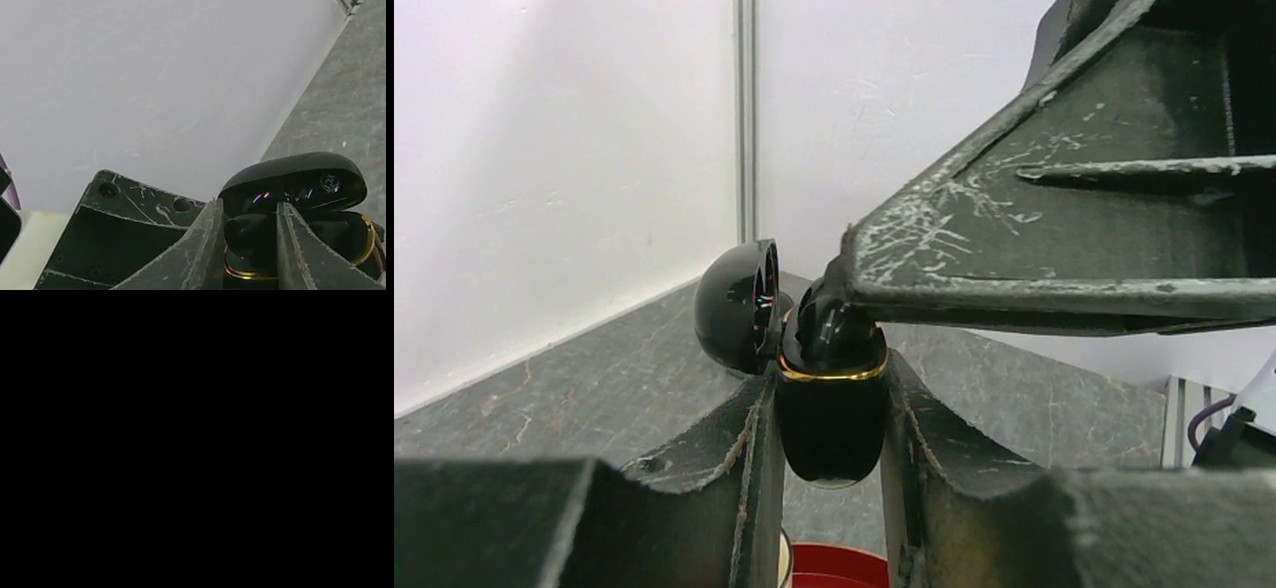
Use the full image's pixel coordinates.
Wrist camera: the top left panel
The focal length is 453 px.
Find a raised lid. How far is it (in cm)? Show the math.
Location: (295, 180)
Endpoints: (223, 188), (363, 178)
Size in the image = √((363 - 223)² + (188 - 178)²) = 140 px
Real size ≈ 4.9 cm
Depth = focal length · real size / size in the image = 453 · 4.9 / 140 = 15.9 cm
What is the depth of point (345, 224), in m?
0.145
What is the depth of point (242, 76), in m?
0.810
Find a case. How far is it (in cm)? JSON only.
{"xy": [352, 245], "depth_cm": 14.2}
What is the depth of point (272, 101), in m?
0.860
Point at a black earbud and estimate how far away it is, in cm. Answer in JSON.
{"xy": [251, 235], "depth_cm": 14.7}
